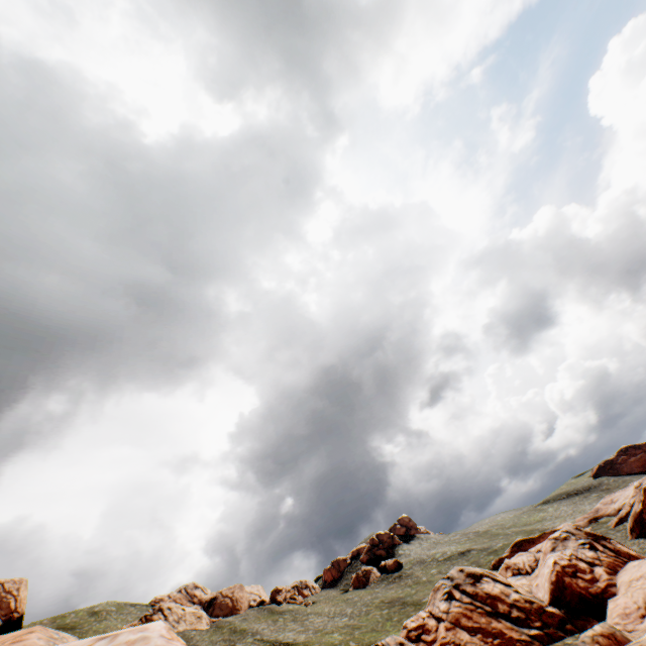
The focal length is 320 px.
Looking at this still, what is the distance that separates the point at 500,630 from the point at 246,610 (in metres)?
61.5

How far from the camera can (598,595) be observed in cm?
3288

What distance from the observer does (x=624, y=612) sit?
28828mm

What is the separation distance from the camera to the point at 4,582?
71.4 m

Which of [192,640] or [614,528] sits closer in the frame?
[614,528]

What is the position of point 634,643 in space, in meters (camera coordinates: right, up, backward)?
(21.10, -21.72, -21.89)

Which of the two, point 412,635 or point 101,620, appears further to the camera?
point 101,620

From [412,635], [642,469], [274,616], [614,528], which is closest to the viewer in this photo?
[412,635]

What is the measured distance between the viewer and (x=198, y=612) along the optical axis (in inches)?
2719

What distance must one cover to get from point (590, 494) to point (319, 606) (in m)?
65.5

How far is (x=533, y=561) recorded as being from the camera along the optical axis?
47.5 metres

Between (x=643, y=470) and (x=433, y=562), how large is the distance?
185 ft

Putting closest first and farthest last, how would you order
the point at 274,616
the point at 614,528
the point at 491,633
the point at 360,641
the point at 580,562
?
1. the point at 491,633
2. the point at 580,562
3. the point at 360,641
4. the point at 614,528
5. the point at 274,616

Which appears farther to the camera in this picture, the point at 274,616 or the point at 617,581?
the point at 274,616

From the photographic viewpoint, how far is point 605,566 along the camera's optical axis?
35.3 m

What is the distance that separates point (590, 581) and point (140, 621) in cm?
8001

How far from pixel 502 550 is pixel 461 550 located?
1010 centimetres

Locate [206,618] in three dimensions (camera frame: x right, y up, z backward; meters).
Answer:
(-24.36, -61.70, -67.50)

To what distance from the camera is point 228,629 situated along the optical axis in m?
60.9

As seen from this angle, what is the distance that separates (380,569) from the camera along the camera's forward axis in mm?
74562

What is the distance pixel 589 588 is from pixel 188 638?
217ft

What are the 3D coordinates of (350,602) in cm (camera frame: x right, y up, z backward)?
(557, -5600, -6481)

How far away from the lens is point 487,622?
108 feet
